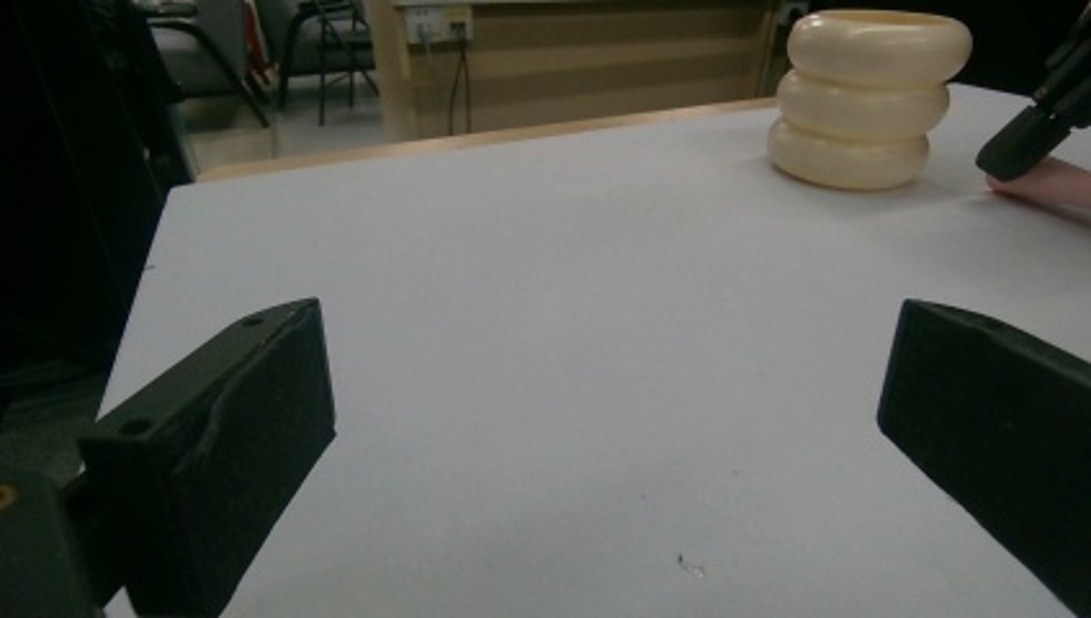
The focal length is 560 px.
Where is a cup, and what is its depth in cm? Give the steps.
Location: (876, 57)
Endpoints: (782, 80), (946, 113)
Apparent span = sqrt((946 - 782)**2 + (113 - 80)**2) = 167 px
True span ~ 10.2 cm
Distance from the camera = focal length * true span / apparent span = 560 * 10.2 / 167 = 34.2 cm
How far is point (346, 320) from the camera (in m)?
0.247
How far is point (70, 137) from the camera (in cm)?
100.7
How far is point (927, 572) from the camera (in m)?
0.148
